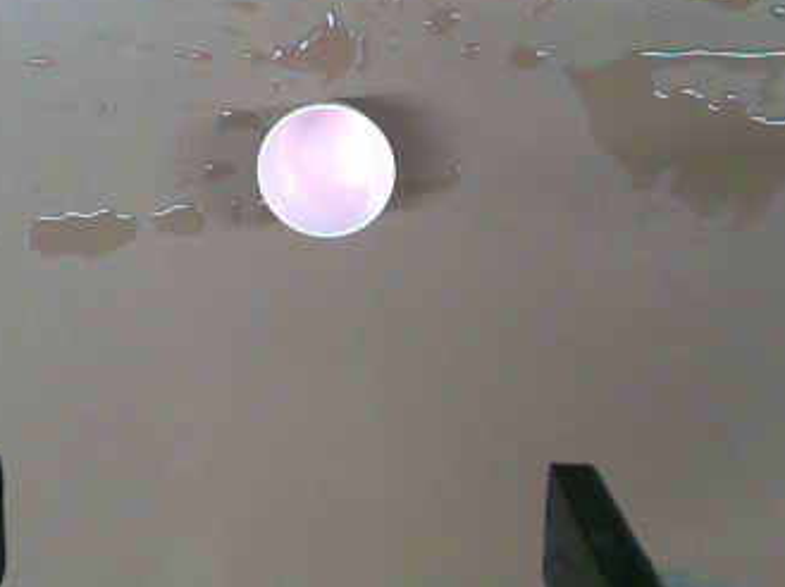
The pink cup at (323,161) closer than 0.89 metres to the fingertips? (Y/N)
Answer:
Y
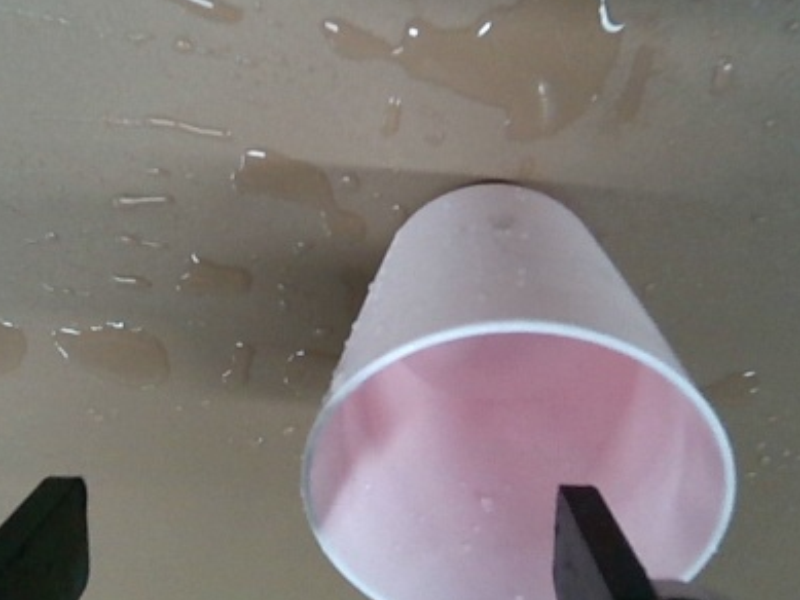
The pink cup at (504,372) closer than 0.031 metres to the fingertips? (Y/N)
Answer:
N
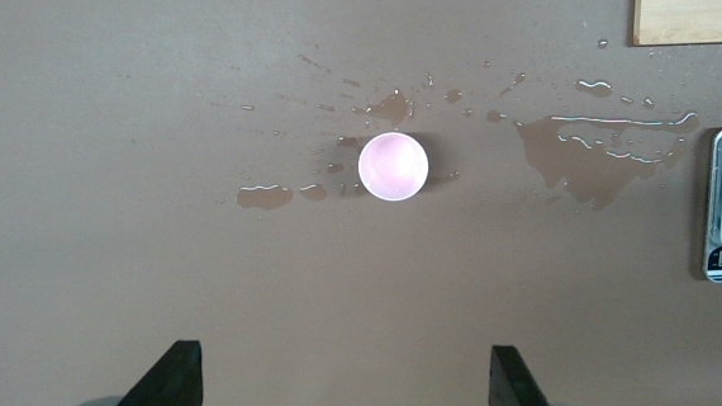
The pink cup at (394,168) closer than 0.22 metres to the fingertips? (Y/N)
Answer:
N
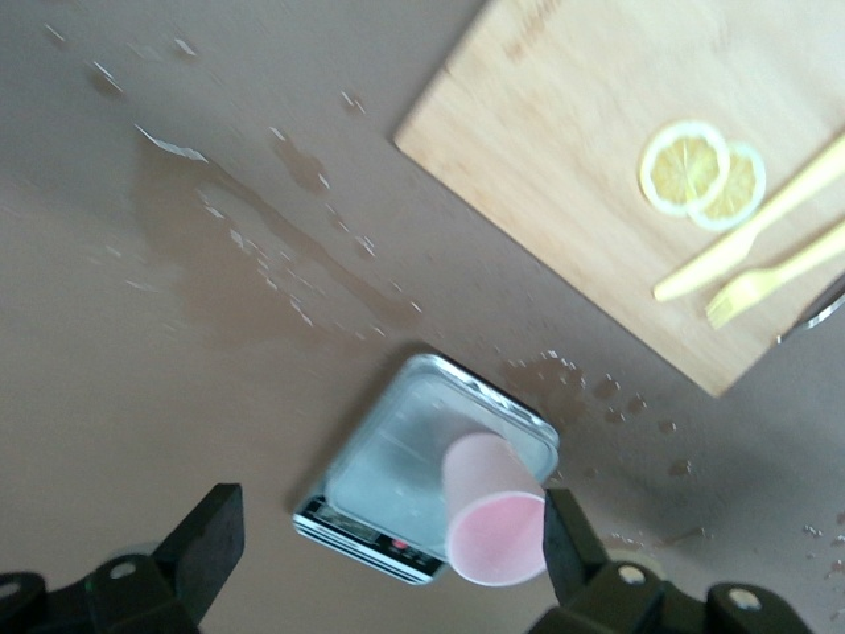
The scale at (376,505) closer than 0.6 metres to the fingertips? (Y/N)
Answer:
Y
